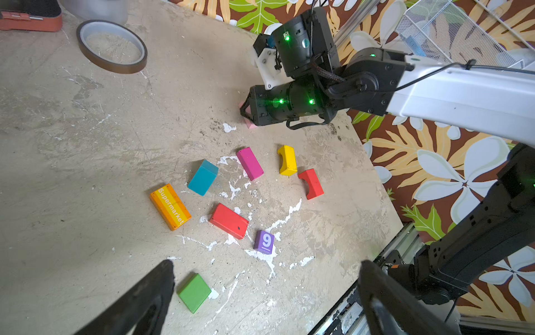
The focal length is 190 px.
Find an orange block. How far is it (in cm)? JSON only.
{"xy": [170, 207], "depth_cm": 26.2}
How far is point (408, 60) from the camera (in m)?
0.217
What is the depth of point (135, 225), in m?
0.246
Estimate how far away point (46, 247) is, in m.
0.199
